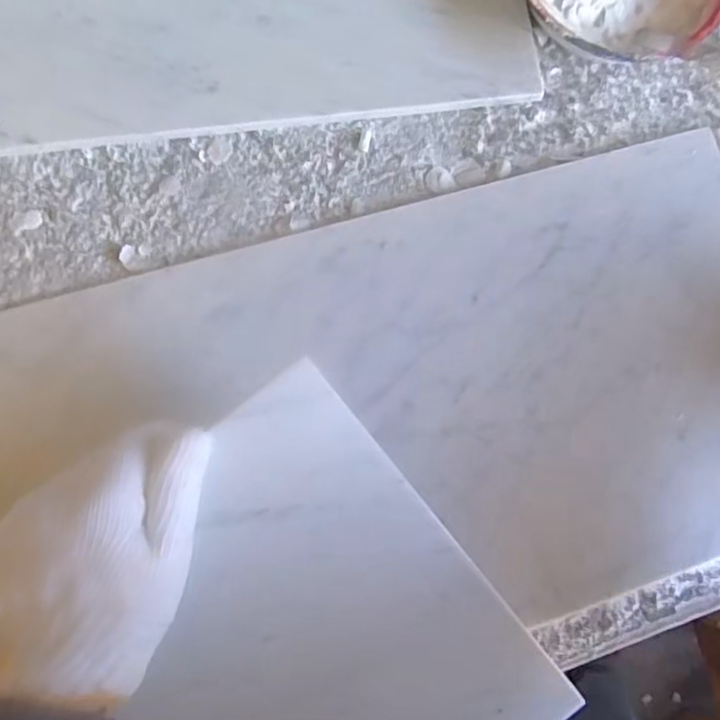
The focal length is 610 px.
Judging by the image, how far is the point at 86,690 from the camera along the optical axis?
0.277 m

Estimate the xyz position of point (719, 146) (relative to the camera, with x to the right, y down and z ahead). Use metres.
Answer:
(0.275, -0.160, 0.458)

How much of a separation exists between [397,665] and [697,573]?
22.3 centimetres

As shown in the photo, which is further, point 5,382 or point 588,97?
point 588,97

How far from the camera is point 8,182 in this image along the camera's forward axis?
0.436 meters

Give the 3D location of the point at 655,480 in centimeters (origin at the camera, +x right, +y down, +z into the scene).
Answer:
(20.7, 8.5, 40.7)

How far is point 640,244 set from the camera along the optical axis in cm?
44.1

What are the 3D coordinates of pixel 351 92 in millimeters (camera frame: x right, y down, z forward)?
(-4, -192, 457)

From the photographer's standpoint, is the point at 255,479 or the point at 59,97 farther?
the point at 59,97

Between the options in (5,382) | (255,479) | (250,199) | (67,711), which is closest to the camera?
(67,711)

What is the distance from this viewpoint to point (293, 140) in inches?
17.76

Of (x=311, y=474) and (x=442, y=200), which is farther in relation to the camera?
(x=442, y=200)

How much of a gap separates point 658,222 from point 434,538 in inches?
11.35

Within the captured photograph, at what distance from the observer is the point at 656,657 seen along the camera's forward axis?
116.5 cm

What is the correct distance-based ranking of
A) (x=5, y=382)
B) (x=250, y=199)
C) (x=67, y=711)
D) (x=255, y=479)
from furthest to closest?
(x=250, y=199) → (x=5, y=382) → (x=255, y=479) → (x=67, y=711)

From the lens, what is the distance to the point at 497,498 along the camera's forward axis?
40.8cm

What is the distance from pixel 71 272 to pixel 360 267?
7.70 inches

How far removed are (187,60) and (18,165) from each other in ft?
0.445

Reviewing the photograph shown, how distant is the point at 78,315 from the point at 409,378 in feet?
0.725

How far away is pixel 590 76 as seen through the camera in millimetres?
475

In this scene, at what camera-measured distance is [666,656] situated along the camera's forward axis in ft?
3.794

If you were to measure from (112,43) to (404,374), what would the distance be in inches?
11.90

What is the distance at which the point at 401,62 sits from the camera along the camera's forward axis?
0.459 meters
